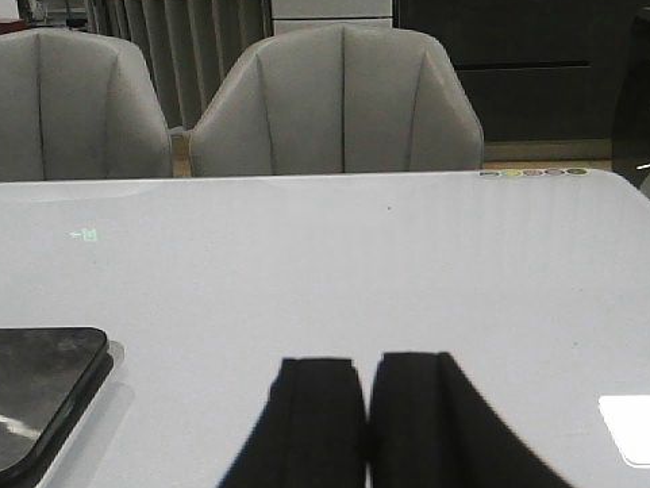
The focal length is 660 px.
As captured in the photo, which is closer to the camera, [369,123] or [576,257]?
[576,257]

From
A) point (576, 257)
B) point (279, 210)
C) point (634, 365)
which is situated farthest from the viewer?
point (279, 210)

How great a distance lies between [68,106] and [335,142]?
1.507 feet

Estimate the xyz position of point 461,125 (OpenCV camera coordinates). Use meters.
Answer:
(0.209, -0.182, 1.006)

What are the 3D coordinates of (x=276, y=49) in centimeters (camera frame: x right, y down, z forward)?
(-8.3, -33.2, 113.2)

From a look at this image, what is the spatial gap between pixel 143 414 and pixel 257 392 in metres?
0.07

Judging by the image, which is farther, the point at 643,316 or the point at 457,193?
the point at 457,193

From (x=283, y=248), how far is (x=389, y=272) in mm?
119

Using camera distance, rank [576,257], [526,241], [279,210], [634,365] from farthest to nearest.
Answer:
[279,210], [526,241], [576,257], [634,365]

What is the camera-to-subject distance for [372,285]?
58.0 cm

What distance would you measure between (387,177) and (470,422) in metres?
0.77

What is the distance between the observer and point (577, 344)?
0.48 metres

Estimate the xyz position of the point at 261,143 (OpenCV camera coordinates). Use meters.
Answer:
(-0.107, -0.169, 1.125)

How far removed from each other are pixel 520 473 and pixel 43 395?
36.8cm

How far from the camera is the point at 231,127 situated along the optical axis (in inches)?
42.94

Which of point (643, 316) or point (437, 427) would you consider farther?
point (643, 316)

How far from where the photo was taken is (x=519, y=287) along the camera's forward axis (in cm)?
56.3

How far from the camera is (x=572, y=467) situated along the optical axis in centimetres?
37.0

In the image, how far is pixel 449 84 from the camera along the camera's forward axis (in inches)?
40.98

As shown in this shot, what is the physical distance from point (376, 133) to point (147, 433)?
31.15 inches

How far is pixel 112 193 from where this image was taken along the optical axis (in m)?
0.84

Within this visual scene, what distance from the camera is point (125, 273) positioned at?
2.066 ft

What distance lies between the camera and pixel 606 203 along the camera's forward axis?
28.71 inches
